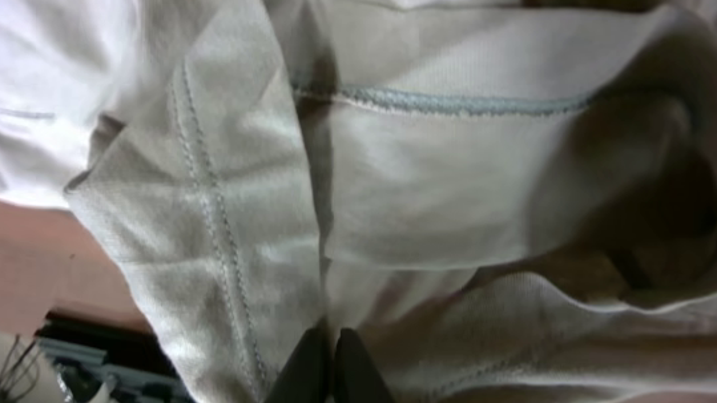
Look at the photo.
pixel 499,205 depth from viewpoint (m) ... 0.167
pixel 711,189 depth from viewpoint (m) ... 0.156
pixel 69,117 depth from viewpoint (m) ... 0.139
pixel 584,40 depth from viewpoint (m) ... 0.125
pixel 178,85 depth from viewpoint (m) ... 0.119
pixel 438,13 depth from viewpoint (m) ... 0.125
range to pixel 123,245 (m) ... 0.131
